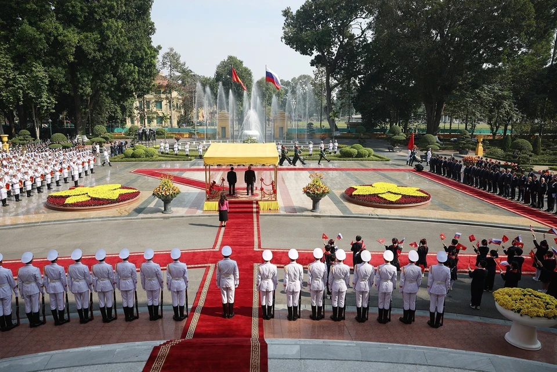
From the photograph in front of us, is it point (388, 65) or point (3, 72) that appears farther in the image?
point (388, 65)

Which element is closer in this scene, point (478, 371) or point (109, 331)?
point (478, 371)

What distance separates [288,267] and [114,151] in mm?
32764

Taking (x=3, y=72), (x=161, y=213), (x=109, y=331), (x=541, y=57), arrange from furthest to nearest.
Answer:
(x=541, y=57), (x=3, y=72), (x=161, y=213), (x=109, y=331)

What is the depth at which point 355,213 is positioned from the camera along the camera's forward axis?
16953 millimetres

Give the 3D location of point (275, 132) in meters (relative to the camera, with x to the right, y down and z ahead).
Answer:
(-0.38, -7.75, 57.62)

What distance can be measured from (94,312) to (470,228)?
13217 millimetres

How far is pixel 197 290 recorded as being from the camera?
9508mm

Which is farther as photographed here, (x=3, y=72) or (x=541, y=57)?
(x=541, y=57)

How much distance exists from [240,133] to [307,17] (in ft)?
62.6

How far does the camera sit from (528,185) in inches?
728

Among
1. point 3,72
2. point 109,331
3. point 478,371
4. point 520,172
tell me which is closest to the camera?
point 478,371

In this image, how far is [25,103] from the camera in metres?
42.3

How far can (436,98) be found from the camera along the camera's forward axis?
4578cm

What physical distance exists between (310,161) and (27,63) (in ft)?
98.2

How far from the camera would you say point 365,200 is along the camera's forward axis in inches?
726

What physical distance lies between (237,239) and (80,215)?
24.9 ft

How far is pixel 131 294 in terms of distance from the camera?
8156 mm

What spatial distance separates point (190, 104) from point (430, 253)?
71.9m

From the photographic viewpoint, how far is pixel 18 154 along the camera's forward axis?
30.8m

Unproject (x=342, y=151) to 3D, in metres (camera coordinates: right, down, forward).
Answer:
(5.58, -2.95, 34.75)

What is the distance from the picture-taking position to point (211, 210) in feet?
55.8

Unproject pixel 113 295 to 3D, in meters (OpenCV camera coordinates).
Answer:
(-3.48, 2.30, 8.41)
